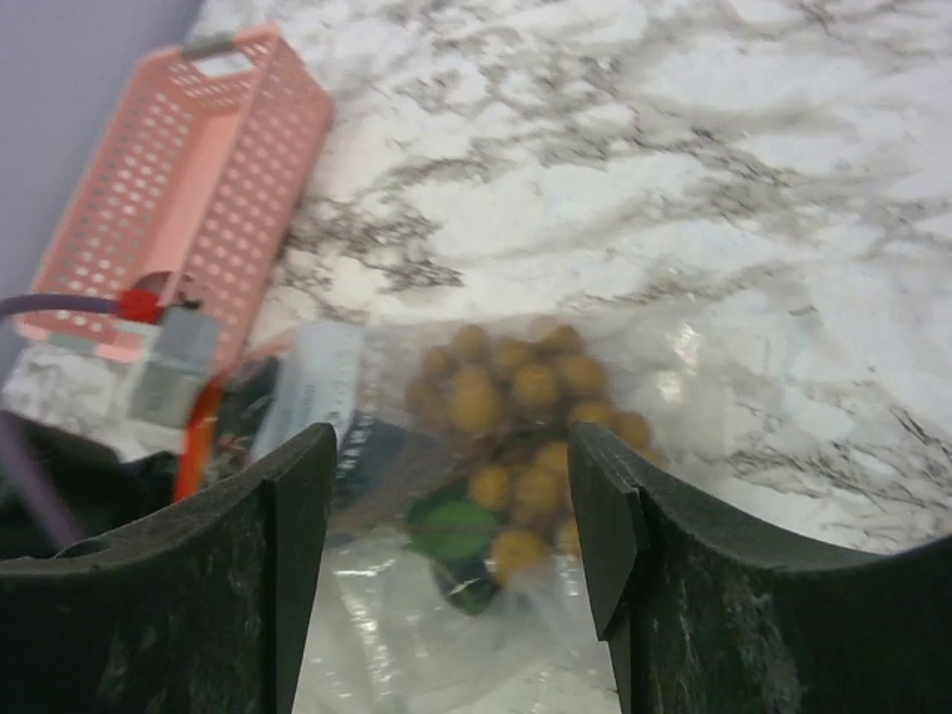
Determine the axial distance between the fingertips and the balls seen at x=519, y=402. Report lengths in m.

0.092 meters

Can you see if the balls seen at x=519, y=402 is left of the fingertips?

No

